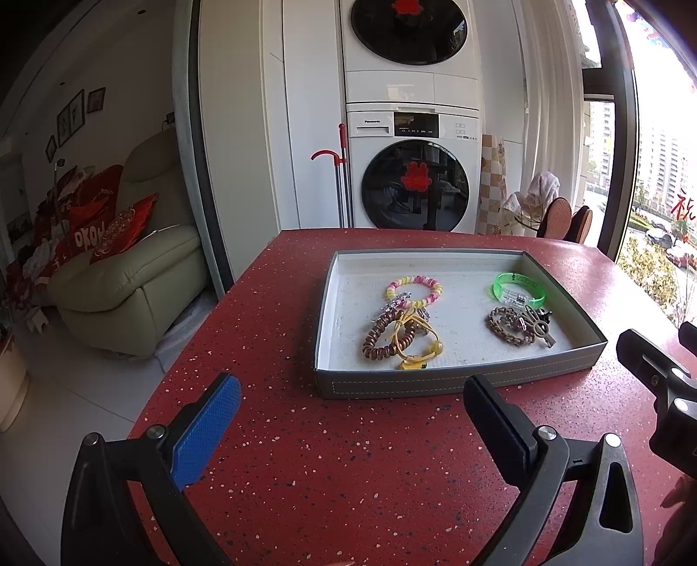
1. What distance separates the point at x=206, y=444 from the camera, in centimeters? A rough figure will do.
7
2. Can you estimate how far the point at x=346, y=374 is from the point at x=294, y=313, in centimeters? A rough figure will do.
15
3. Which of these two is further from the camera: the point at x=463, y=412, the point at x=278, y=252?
point at x=278, y=252
